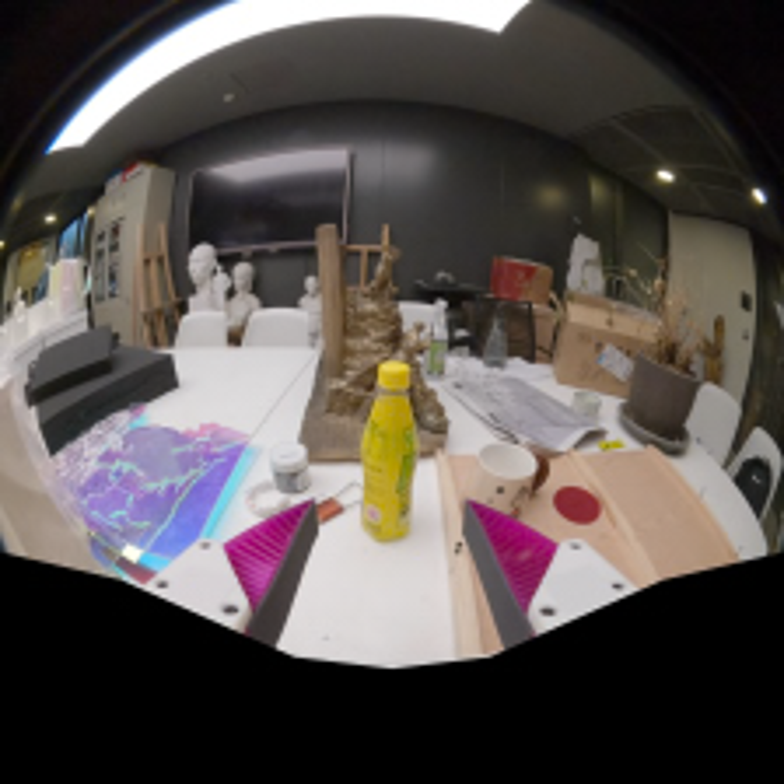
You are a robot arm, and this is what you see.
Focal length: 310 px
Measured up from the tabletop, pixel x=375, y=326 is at 0.19 m.
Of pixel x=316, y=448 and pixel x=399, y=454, pixel x=316, y=448 is lower.
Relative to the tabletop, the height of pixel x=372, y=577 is 0.00 m.
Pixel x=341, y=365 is 0.12 m above the tabletop.
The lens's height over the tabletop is 0.32 m.
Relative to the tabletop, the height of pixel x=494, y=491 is 0.07 m.
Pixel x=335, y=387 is 0.09 m above the tabletop.
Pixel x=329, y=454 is 0.02 m above the tabletop.
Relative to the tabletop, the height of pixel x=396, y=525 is 0.03 m.
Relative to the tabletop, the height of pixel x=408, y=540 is 0.00 m.
